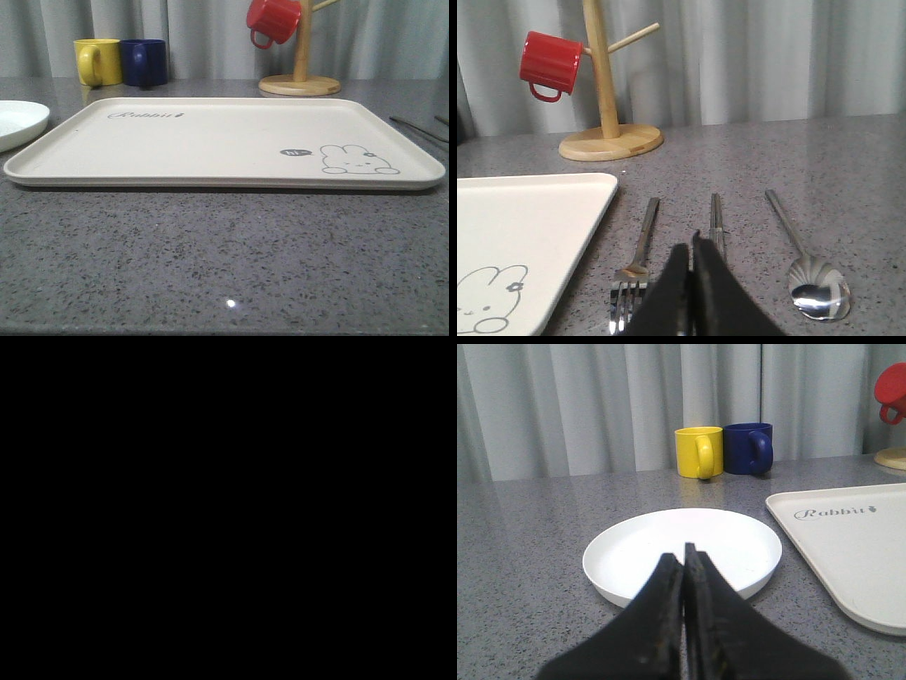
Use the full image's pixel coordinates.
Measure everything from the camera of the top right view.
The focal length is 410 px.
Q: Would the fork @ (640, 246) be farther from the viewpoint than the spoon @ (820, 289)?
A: yes
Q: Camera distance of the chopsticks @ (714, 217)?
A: 36.6 cm
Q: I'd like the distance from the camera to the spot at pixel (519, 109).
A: 70.1 cm
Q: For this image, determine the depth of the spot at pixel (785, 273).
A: 28.5 cm
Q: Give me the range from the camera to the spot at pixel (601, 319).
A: 25.5 cm
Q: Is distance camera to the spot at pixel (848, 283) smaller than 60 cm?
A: yes
